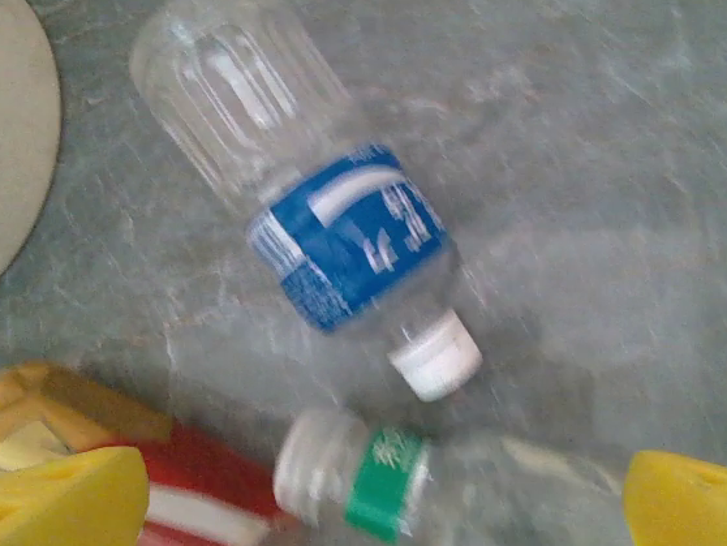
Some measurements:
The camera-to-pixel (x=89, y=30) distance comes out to twenty-eight centimetres.
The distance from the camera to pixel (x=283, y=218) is seventeen centimetres.
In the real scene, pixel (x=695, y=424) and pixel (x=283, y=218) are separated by seventeen centimetres, point to point.
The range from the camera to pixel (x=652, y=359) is nineteen centimetres.
